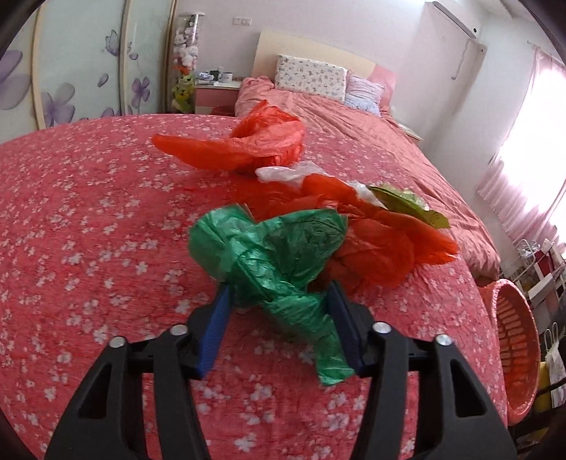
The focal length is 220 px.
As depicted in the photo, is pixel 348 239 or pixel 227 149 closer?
pixel 348 239

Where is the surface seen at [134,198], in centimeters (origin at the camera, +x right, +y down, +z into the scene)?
(-13.7, -2.9, 17.0)

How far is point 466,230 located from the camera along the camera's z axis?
817 mm

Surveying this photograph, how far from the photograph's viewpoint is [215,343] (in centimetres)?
7.9

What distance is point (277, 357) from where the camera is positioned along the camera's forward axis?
115 mm

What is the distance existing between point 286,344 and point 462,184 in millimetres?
3002

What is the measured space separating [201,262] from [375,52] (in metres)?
2.62

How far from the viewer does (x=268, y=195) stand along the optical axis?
171mm

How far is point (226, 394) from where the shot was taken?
9.3 cm

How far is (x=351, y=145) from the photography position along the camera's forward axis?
367 millimetres

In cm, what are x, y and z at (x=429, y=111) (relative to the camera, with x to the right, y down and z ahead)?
(192.3, -155.6, 211.2)

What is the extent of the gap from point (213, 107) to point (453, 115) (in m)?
2.98

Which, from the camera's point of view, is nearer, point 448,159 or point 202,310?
point 202,310

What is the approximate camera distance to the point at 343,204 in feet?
0.47

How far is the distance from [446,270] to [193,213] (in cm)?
27.4

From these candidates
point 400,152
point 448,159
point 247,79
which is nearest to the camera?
point 400,152

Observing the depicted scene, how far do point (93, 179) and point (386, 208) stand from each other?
28.4 cm

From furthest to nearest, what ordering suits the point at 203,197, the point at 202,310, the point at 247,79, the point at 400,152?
the point at 247,79 → the point at 400,152 → the point at 203,197 → the point at 202,310

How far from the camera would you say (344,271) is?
128 mm

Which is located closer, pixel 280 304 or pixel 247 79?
pixel 280 304

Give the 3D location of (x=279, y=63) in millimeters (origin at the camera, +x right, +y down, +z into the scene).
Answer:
(-31, -1470, 1546)

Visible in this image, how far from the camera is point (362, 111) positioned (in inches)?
69.08

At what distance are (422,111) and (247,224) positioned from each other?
3100 mm
